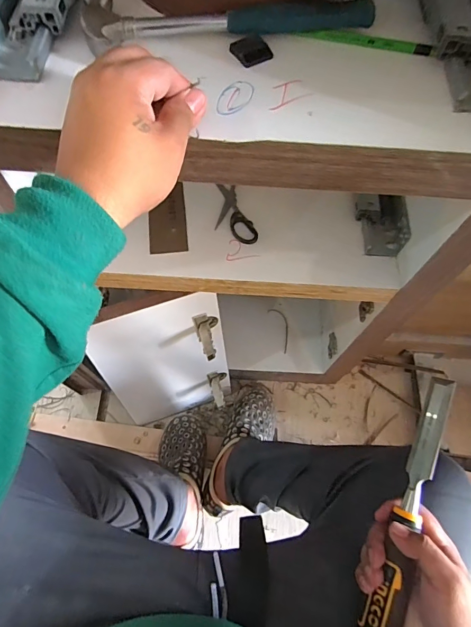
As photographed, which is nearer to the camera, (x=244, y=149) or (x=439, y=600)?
(x=244, y=149)

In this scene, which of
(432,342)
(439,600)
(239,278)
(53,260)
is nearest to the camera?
(53,260)

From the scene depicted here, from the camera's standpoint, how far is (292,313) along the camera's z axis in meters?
0.917

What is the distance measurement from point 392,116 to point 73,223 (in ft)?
0.867

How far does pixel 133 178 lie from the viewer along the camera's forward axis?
234 millimetres

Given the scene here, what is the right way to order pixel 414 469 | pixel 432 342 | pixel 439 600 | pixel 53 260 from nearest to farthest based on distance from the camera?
pixel 53 260 → pixel 439 600 → pixel 414 469 → pixel 432 342

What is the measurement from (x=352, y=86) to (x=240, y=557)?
1.579ft

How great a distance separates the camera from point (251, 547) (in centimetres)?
43.0

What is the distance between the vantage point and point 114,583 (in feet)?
1.309

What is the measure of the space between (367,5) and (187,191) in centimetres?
29.4

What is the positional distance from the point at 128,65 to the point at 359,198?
0.378 metres

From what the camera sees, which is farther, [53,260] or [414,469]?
[414,469]

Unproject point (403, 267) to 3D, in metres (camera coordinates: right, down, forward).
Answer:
(0.218, -0.060, 0.499)

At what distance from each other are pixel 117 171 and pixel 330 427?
81.9 cm

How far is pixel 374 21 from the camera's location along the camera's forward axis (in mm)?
347

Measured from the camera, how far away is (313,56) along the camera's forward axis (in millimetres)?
335

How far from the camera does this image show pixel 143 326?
0.628 metres

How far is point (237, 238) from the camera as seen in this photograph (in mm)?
517

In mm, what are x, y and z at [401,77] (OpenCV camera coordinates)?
(144, -205, 333)

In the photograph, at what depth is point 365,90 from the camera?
0.326 meters

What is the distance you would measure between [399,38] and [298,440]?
2.511 ft

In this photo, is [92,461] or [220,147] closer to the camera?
[220,147]

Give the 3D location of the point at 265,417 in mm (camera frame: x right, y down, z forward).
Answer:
(66, 232, 853)
